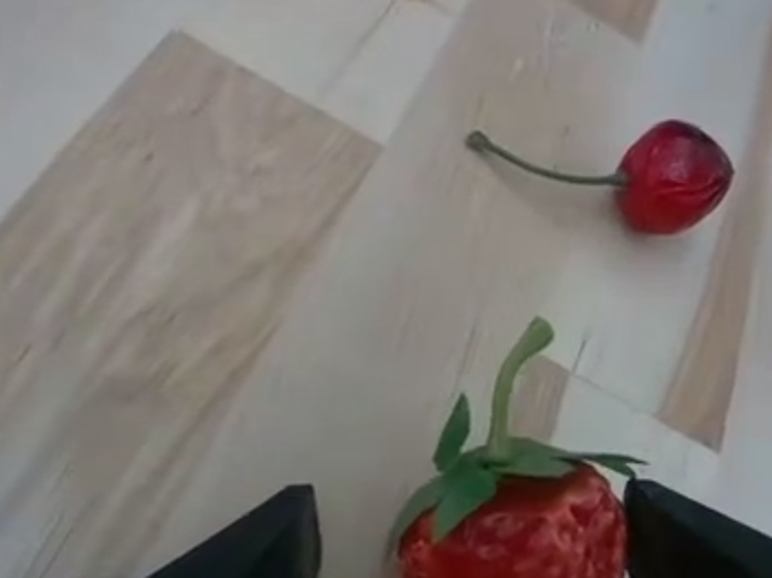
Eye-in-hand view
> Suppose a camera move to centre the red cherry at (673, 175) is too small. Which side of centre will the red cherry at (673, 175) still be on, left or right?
right
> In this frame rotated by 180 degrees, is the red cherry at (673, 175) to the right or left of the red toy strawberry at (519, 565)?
left
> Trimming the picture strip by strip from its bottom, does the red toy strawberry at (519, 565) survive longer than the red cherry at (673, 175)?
no
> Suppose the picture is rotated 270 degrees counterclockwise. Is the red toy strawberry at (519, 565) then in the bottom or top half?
bottom
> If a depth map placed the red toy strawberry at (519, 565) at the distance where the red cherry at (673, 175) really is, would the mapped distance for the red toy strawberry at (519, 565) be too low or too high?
too high
